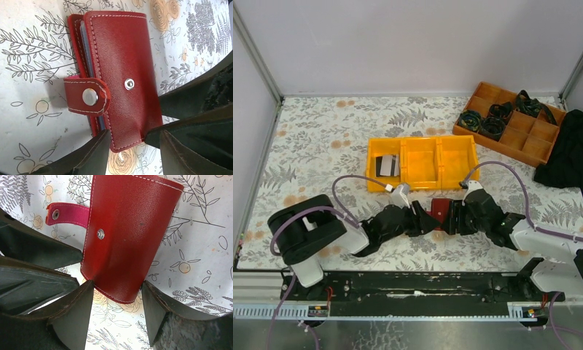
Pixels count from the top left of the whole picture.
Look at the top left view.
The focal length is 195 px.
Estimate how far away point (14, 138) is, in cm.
10.8
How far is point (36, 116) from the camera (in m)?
0.117
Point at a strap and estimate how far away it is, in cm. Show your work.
Position in the image: (86, 96)
Edge pixels: (87, 78), (87, 115)
Span in the image = 115 - 78 = 37 px
True span ≈ 2.2 cm
Depth = focal length · true span / span in the image = 195 · 2.2 / 37 = 11.6 cm
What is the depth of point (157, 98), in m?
0.186
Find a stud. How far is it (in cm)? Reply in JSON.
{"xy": [129, 83], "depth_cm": 15.0}
